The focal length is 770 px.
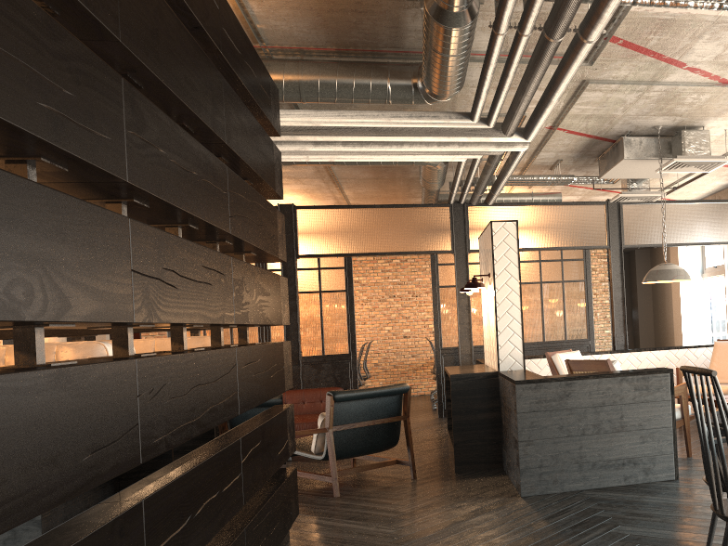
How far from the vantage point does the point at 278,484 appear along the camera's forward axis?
14.9ft

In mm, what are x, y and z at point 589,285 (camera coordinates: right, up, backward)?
(3053, -153, -10543)

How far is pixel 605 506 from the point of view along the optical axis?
4.76 meters

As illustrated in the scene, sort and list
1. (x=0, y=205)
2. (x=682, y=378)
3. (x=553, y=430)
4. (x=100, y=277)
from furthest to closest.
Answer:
1. (x=682, y=378)
2. (x=553, y=430)
3. (x=100, y=277)
4. (x=0, y=205)

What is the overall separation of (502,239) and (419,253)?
308cm

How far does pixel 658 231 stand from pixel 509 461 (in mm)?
4857

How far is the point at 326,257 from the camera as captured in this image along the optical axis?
32.2ft

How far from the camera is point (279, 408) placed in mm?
4872

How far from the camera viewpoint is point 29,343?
2.16 m

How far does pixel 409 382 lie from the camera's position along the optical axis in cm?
1432

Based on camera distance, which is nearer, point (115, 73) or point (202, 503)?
point (115, 73)

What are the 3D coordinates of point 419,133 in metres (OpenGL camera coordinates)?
(0.42, 1.07, -6.13)

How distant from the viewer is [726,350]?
26.0 ft

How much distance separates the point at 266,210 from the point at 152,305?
2007mm

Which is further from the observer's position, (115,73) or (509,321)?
(509,321)

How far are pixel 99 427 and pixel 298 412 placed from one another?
687cm

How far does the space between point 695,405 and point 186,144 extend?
2083 millimetres

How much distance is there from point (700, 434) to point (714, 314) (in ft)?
35.5

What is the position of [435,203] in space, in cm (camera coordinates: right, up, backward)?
(85, 85, -968)

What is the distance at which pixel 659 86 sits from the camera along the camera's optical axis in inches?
236

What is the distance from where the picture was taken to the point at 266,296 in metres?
4.39

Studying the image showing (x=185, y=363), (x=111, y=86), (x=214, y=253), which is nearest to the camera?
(x=111, y=86)

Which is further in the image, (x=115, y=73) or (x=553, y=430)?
(x=553, y=430)
